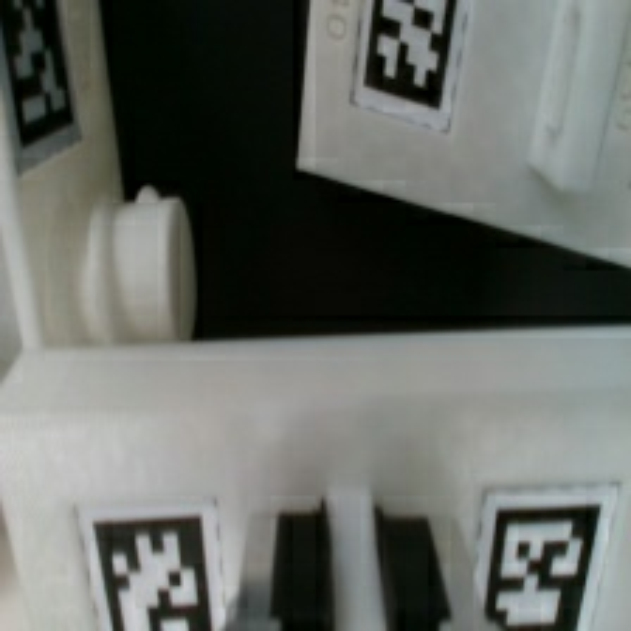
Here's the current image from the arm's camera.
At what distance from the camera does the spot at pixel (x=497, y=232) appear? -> The camera sees the spot at pixel (x=497, y=232) at a depth of 13.3 cm.
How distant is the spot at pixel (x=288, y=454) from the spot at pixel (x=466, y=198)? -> Measured point to point, the spot at pixel (x=466, y=198) and the spot at pixel (x=288, y=454) are 7.6 cm apart.
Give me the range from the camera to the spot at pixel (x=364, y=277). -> Relative to the camera, the spot at pixel (x=364, y=277) sits at a depth of 13.6 cm.
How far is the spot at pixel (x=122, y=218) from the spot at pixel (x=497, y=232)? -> The spot at pixel (x=497, y=232) lies at a distance from the spot at pixel (x=122, y=218) of about 10.2 cm.
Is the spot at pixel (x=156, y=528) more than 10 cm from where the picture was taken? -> no
